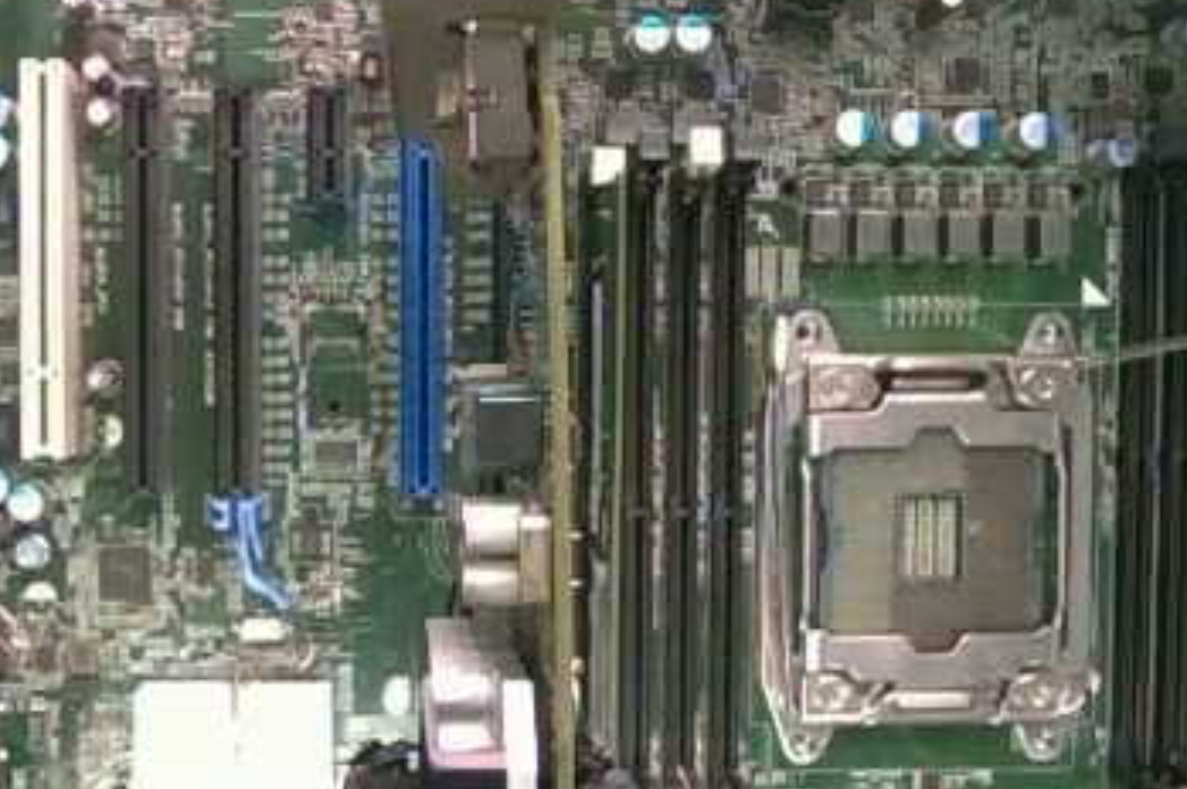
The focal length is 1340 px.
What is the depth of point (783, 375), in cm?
30.2
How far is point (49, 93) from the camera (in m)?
0.286
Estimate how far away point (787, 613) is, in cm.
30.4
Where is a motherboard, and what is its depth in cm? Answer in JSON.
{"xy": [943, 205], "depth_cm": 30.2}
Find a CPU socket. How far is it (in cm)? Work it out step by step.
Pixel: (926, 518)
Edges: (926, 355), (926, 722)
Apparent size = 722 − 355 = 367 px
Real size ≈ 8.3 cm
Distance = focal length × real size ÷ apparent size = 1340 × 8.3 ÷ 367 = 30.3 cm
